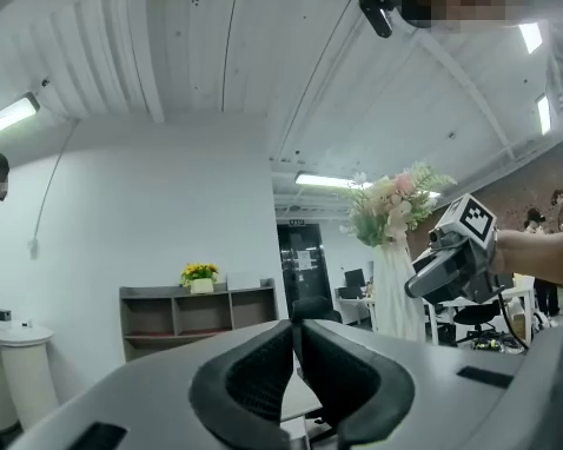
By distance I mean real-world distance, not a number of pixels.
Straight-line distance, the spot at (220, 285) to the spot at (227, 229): 35 cm.
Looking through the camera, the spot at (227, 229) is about 110 cm away.
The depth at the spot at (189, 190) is 112 cm.
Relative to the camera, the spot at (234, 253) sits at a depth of 106 cm.
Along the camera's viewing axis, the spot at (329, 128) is 182 cm out.
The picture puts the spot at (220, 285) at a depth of 97 cm.
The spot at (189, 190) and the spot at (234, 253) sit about 53 cm from each other.
